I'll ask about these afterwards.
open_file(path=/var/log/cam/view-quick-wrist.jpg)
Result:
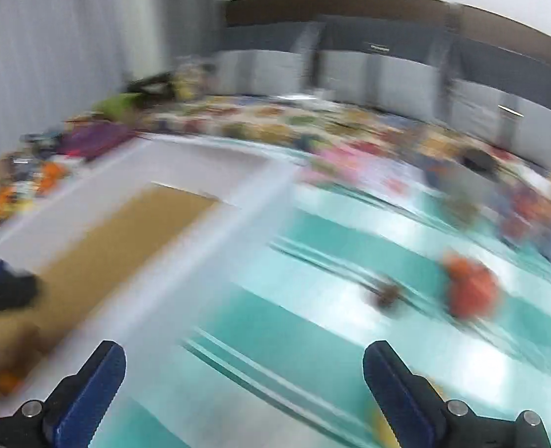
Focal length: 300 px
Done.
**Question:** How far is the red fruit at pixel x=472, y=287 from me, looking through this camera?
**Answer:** I'd estimate 0.271 metres.

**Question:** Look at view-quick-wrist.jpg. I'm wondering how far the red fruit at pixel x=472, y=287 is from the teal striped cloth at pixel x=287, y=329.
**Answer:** My estimate is 0.209 metres.

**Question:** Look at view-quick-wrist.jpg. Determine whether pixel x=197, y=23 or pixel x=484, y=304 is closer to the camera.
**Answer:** It's pixel x=484, y=304.

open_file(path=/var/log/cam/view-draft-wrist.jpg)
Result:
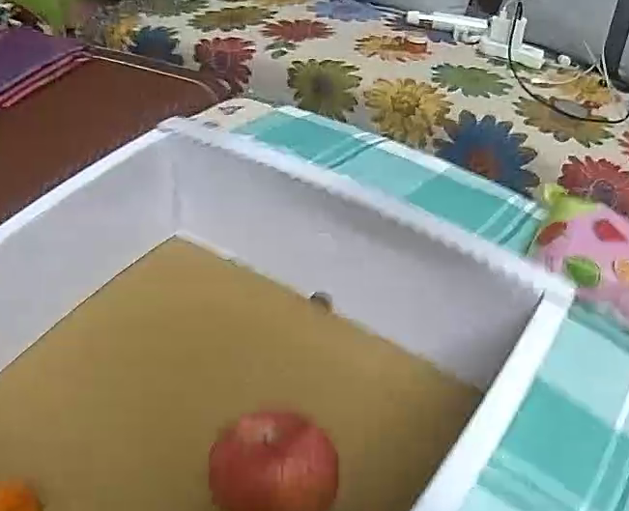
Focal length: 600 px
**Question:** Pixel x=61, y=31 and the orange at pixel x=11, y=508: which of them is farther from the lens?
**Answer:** Pixel x=61, y=31 lies farther out.

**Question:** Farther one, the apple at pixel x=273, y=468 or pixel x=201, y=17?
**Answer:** pixel x=201, y=17

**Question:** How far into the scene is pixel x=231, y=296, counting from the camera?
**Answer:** Close to 0.432 metres.

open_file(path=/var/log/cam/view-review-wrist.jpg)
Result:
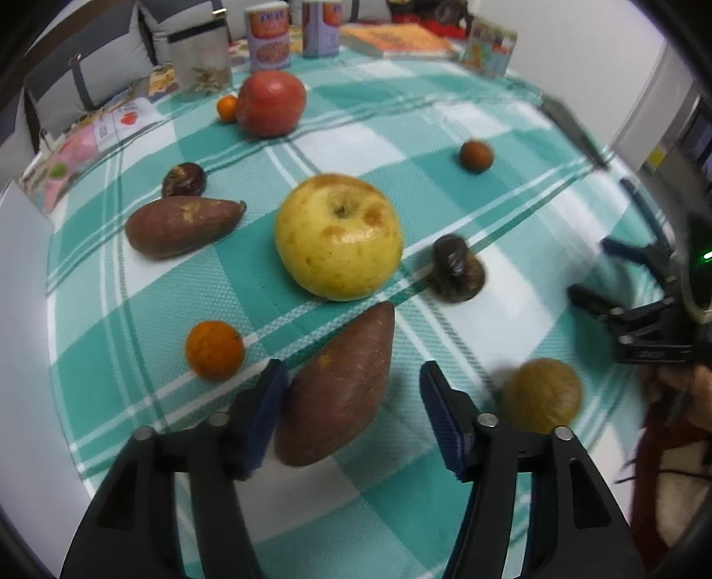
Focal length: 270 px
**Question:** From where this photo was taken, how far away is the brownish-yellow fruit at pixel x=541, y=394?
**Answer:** I'd say 0.101 metres.

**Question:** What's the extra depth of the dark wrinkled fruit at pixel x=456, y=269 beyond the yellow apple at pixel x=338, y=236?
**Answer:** Around 0.023 metres, I think.

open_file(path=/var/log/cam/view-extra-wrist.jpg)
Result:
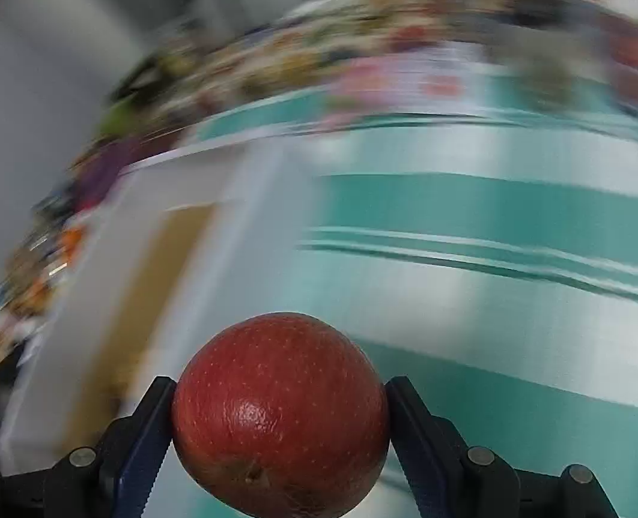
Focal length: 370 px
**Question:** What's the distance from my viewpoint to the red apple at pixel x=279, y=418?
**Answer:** 0.079 metres from the camera.

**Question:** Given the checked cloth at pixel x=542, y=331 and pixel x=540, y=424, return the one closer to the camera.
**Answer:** Pixel x=540, y=424 is nearer.

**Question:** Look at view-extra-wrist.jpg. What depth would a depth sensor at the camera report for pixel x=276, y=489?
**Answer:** Approximately 0.076 metres.

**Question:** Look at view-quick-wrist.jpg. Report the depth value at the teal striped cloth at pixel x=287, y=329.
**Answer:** 0.305 metres.

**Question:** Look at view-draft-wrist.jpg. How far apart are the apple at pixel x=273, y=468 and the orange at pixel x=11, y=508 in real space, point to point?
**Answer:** I get 0.157 metres.

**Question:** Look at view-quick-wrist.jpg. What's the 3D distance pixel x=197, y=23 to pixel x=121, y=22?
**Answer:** Best guess: 0.500 metres.

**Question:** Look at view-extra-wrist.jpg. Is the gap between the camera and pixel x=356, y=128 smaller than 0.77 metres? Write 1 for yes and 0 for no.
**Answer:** 1

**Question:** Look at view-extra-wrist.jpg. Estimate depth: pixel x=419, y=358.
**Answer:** It's about 0.264 metres away.

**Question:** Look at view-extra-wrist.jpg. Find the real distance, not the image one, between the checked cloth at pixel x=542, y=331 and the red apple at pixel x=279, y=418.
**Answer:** My estimate is 0.225 metres.

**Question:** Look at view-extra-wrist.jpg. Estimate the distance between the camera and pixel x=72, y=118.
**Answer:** 2.391 metres, roughly.

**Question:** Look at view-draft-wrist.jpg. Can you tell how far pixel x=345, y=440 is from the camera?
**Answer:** I'd say 0.344 metres.

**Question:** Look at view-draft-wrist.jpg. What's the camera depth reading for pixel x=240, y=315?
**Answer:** About 0.419 metres from the camera.

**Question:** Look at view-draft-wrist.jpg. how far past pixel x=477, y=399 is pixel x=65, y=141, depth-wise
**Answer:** Approximately 0.419 metres.

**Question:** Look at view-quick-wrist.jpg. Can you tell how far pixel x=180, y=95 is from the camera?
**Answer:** It's roughly 1.438 metres from the lens.

